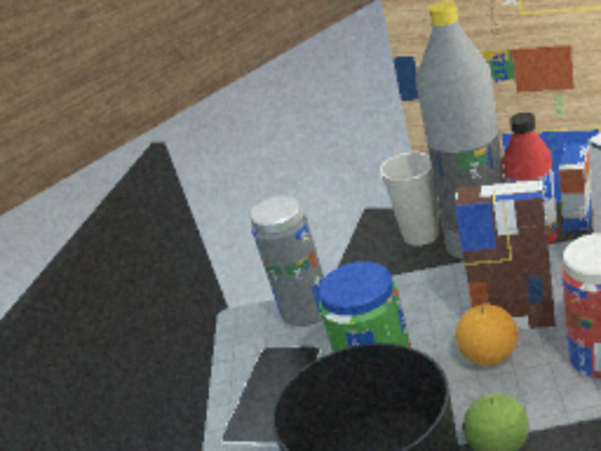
Going straight from the cup near (412, 196) to the jar near (597, 299) covers 36.5 cm.
Going straight from the spot at pixel (505, 205) to the spot at pixel (268, 412) covers 33.9 cm.
Going straight from the spot at pixel (578, 205) to the spot at pixel (343, 273) covers 36.0 cm.
